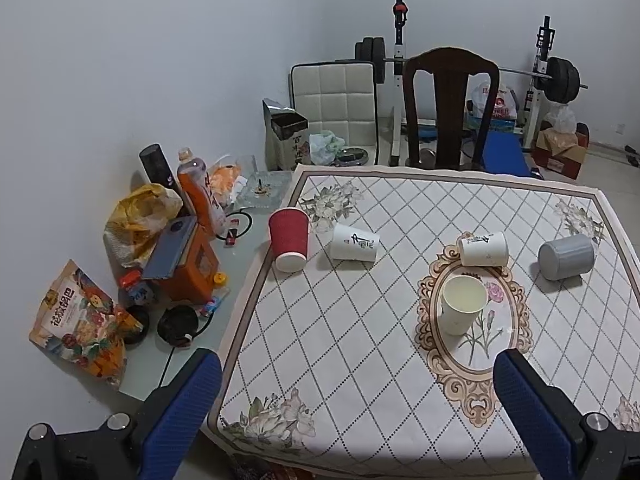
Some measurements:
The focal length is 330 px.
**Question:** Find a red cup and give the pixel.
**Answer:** <289, 240>

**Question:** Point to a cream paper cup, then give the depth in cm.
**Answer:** <462, 312>, 47.8 centimetres

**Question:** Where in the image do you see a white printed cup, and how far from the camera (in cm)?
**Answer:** <483, 248>, 60.1 centimetres

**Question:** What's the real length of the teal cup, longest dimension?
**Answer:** There isn't a teal cup in this view.

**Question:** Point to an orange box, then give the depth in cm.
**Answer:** <185, 265>, 54.0 centimetres

